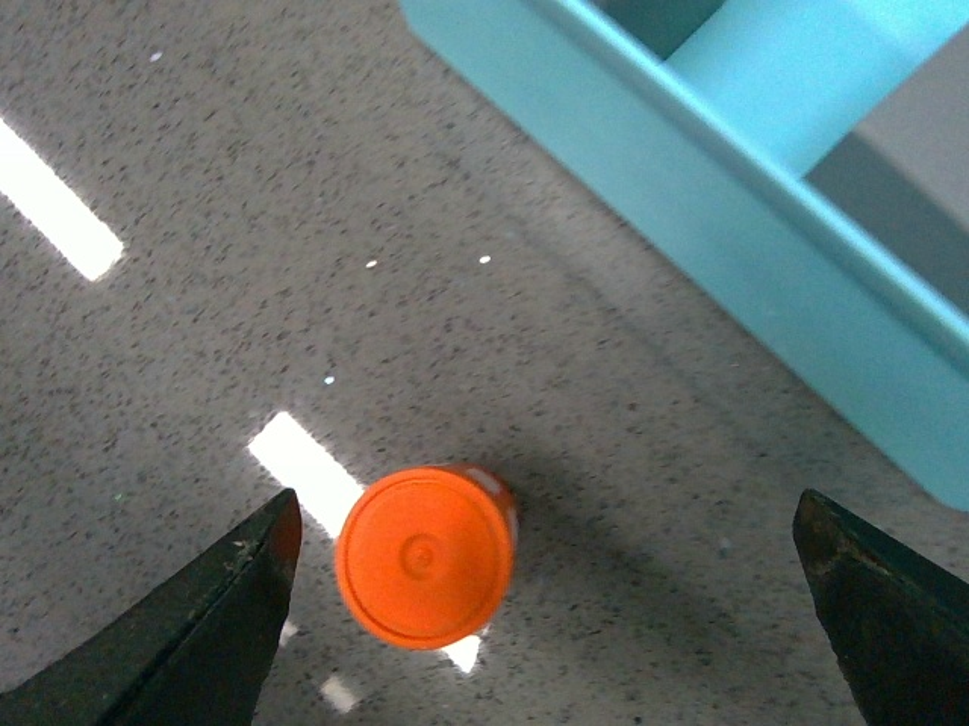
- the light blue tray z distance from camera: 0.154 m
